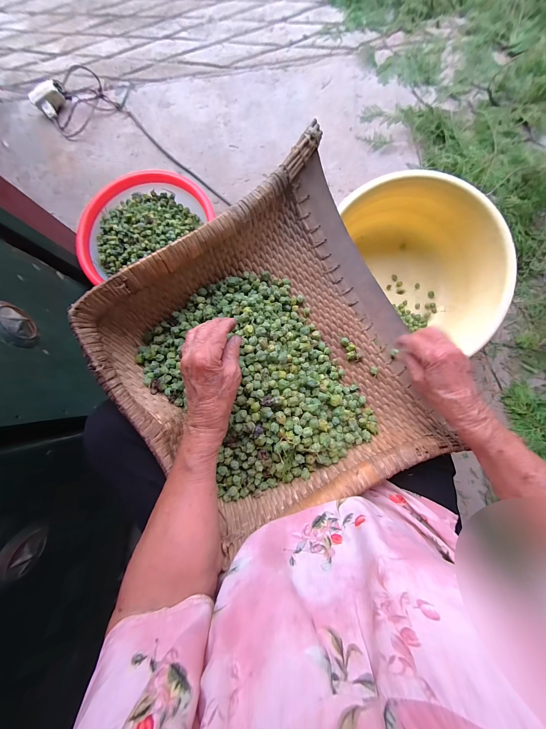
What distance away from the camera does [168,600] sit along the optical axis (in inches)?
9.28

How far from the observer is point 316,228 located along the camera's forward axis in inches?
16.13

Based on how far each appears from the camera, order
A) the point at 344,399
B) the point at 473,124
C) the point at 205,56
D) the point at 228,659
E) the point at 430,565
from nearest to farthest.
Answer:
the point at 228,659 → the point at 430,565 → the point at 344,399 → the point at 473,124 → the point at 205,56

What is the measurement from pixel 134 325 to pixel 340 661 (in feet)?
1.390

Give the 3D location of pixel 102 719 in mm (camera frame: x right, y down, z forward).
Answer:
(-114, 238, 168)

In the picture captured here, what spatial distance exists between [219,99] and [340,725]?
130.7cm

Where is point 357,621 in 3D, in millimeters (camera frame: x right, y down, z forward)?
(69, 209, 204)

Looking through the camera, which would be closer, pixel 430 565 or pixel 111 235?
pixel 430 565

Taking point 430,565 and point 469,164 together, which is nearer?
point 430,565

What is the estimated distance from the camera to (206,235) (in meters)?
0.331

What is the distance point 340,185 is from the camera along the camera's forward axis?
778mm

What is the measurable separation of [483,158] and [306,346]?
895mm

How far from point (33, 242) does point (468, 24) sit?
1.471 metres

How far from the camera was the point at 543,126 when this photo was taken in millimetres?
761

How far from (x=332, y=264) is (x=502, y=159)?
786 mm

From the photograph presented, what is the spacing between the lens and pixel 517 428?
0.701 metres

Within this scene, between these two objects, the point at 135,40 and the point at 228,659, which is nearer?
the point at 228,659

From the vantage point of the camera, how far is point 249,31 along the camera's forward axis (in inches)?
36.11

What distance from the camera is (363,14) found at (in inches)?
35.11

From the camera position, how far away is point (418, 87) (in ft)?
2.652

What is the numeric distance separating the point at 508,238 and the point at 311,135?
0.501 metres

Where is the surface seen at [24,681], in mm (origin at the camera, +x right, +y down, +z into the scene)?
(-442, 563, 445)

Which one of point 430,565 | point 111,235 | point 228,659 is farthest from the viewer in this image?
point 111,235
